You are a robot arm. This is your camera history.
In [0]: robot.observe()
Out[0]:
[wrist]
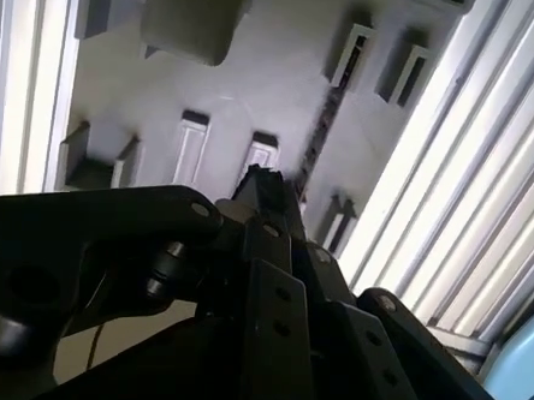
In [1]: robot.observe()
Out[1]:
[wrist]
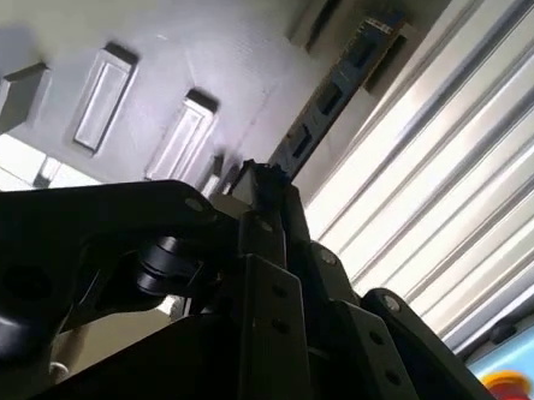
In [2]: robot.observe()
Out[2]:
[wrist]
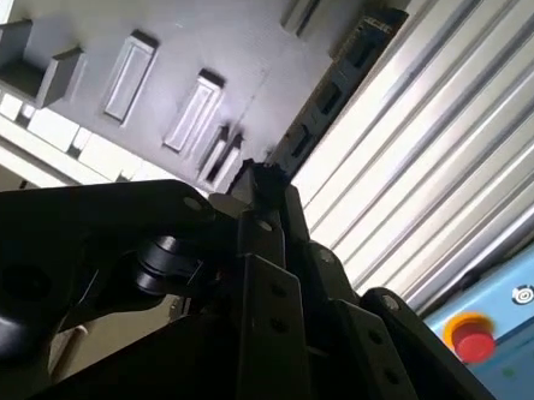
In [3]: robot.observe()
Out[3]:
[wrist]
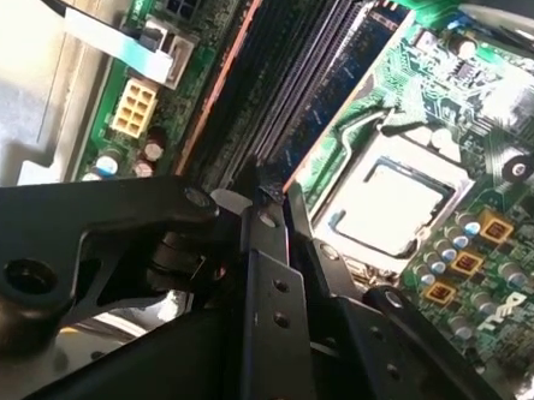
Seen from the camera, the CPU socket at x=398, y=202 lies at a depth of 0.191 m.
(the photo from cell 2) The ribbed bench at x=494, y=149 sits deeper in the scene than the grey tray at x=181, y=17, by 0.045 m.
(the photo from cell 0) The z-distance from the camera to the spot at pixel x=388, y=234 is 0.352 m.
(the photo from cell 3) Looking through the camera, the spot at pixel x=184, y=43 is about 0.157 m away.
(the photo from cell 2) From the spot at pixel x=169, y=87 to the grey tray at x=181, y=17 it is 0.043 m.
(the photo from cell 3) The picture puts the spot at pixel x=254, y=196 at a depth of 0.141 m.
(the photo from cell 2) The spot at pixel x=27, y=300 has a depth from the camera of 0.067 m.
